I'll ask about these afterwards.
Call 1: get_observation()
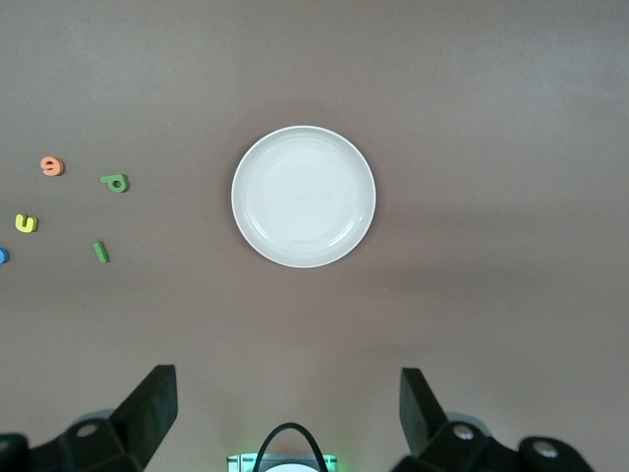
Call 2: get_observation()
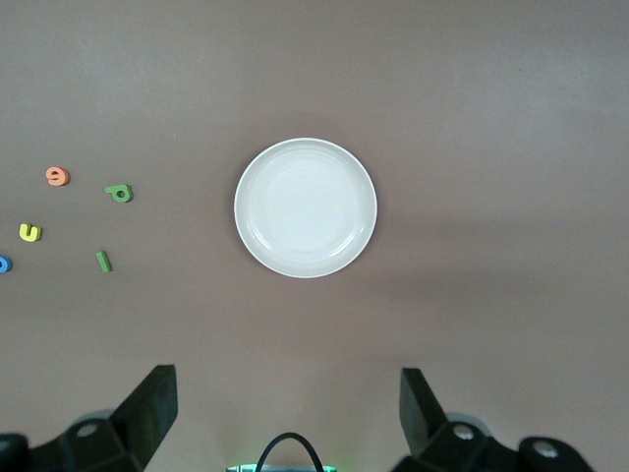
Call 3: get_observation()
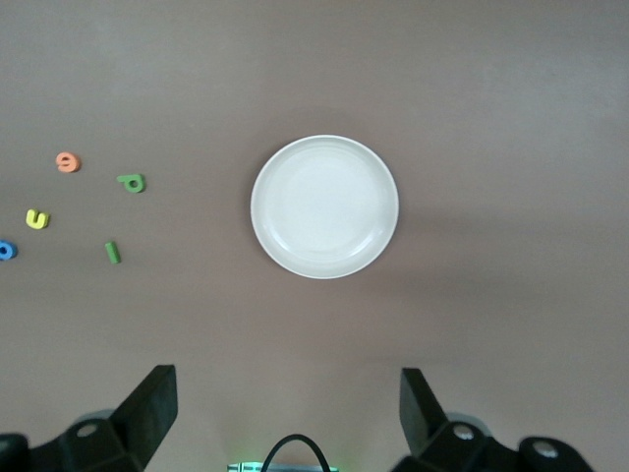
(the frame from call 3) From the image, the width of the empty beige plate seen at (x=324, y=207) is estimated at 20.1cm.
